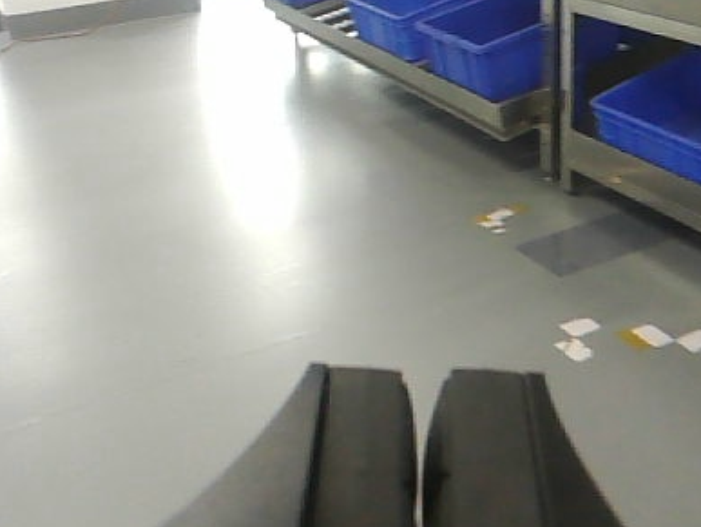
How far away does pixel x=263, y=292 sit from the point where this was shot, in feet? Roughly is fine. Answer in a sentence.
Measured from the camera, pixel x=263, y=292 is 6 ft away.
How far away does pixel x=352, y=116 sit from the point where this was shot, in feet? Roughly is fine. Answer in a sentence.
Measured from the camera, pixel x=352, y=116 is 9 ft away.
How far away does pixel x=640, y=256 sit from the point where this was shot, in feet? Roughly is fine. Answer in a sentence.
Measured from the camera, pixel x=640, y=256 is 6 ft away.
How far away does pixel x=227, y=306 sit from the point where this was shot, in feet? Roughly is fine. Answer in a sentence.
Measured from the camera, pixel x=227, y=306 is 6 ft away.
How far away does pixel x=698, y=332 sit from the point where this was shot, in feet? Roughly is fine. Answer in a sentence.
Measured from the camera, pixel x=698, y=332 is 5 ft away.
How far away does pixel x=46, y=259 sit from the point where this was shot, in feet? Roughly is fine. Answer in a sentence.
Measured from the camera, pixel x=46, y=259 is 7 ft away.
distance pixel x=582, y=116 and pixel x=698, y=332
[feet] Roughly is fine. Answer in a sentence.
The distance from pixel x=582, y=116 to pixel x=698, y=332 is 2 ft.
